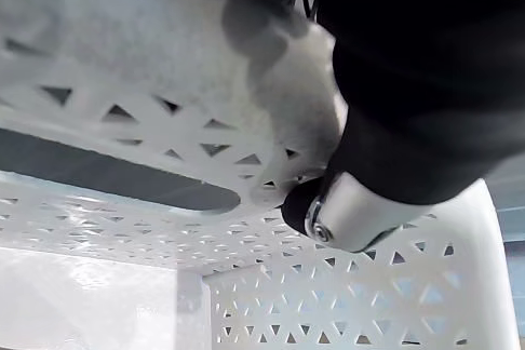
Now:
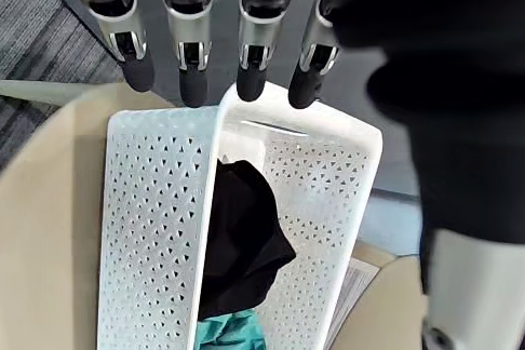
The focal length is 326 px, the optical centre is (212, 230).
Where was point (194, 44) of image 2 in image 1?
moved
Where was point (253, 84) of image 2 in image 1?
moved
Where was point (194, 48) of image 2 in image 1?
moved
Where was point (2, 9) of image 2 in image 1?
out of view
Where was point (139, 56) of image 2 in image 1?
moved
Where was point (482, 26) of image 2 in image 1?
on the gripper
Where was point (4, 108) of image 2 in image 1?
out of view
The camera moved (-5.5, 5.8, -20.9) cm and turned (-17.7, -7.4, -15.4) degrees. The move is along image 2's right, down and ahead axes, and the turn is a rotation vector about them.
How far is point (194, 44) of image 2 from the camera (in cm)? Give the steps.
Match in image 1: it moved, so can't triangulate
Depth by eye ≈ 12.5 cm
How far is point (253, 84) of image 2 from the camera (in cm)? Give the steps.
Match in image 1: it moved, so can't triangulate
Depth by eye ≈ 13.7 cm
